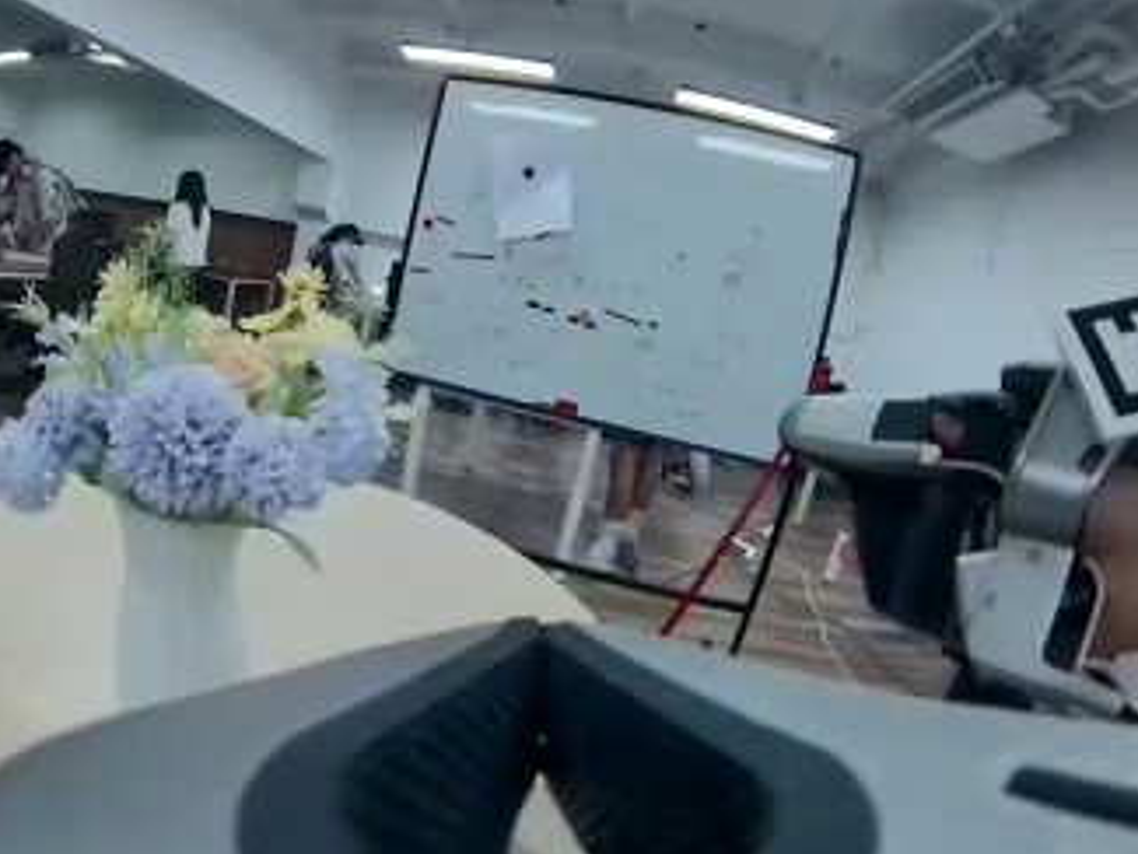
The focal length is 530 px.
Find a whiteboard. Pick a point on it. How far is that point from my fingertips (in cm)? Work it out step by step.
Where the fingertips would meet: at (581, 602), depth: about 11.0 cm
Whiteboard: at (628, 274), depth: about 135.7 cm
Ahead = object depth - fingertip depth = 135.7 - 11.0 = 124.7 cm
Right of the fingertips: about 21.1 cm
Down from the fingertips: about -27.7 cm
Total distance = sqrt(ahead^2 + right^2 + down^2) = sqrt(124.7^2 + 21.1^2 + (-27.7)^2) = 129.5 cm
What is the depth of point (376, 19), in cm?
363.3
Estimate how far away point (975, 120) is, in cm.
255.4
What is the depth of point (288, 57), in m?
3.734
